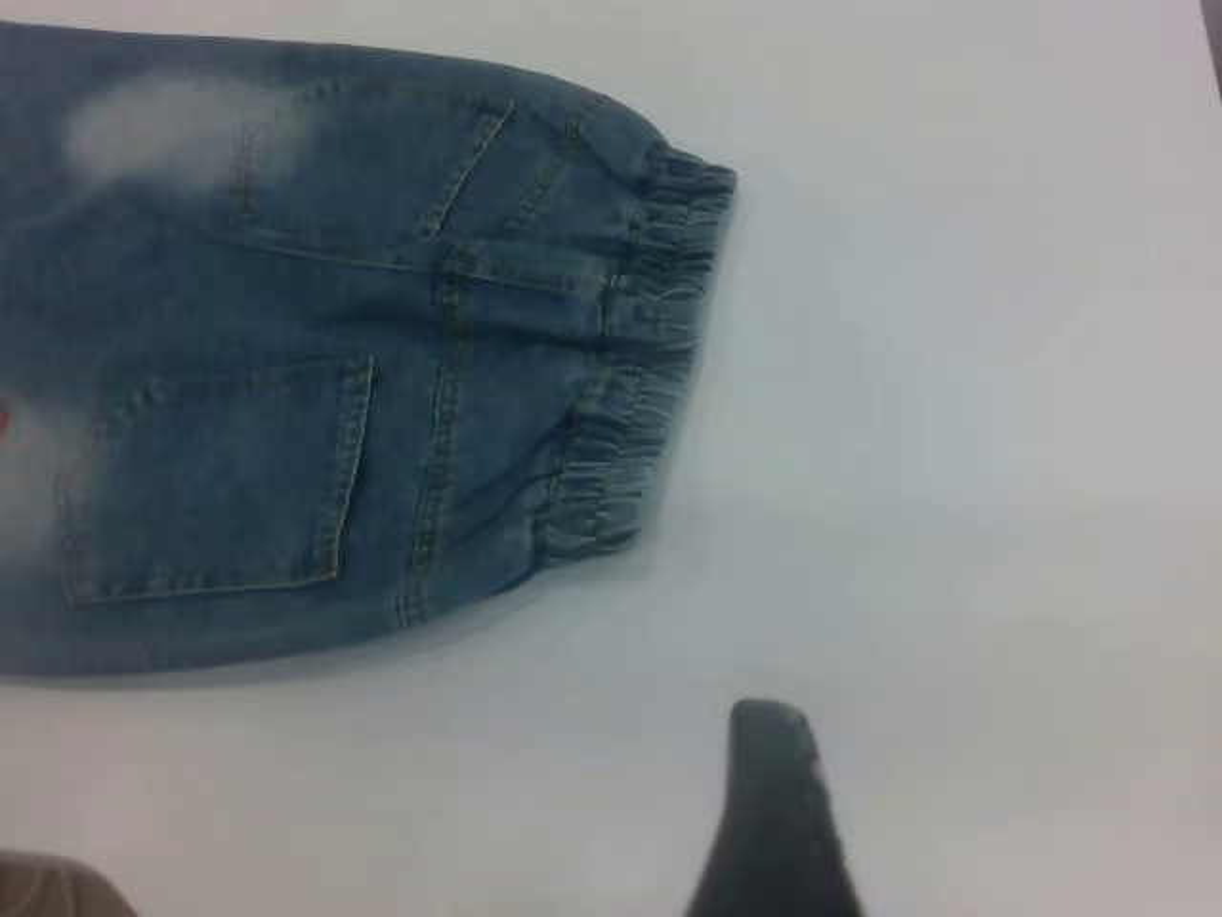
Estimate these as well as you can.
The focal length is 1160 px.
Prompt: Do you know how wide the back pocket at x=214, y=486 is? Give it in millimetres. Number only.
Response: 134

Prompt: Let me know the depth of the back pocket at x=214, y=486. Give it in millimetres. Number only.
Response: 509

